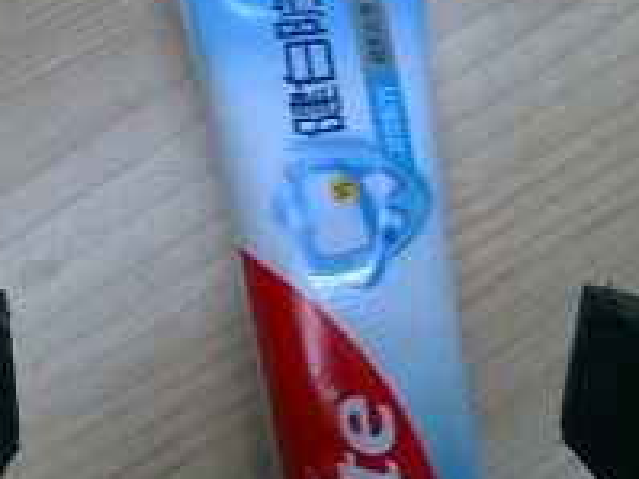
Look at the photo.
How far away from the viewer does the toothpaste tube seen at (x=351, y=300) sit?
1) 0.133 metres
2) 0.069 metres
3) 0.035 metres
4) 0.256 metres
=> 1)
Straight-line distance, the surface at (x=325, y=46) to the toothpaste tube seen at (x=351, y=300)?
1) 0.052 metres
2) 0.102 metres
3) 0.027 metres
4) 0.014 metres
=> 1)
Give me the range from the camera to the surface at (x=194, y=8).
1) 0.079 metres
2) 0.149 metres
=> 2)
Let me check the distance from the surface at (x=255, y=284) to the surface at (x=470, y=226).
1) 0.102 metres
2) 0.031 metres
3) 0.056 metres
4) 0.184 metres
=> 3)
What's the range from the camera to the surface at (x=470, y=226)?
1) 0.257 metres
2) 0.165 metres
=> 2)
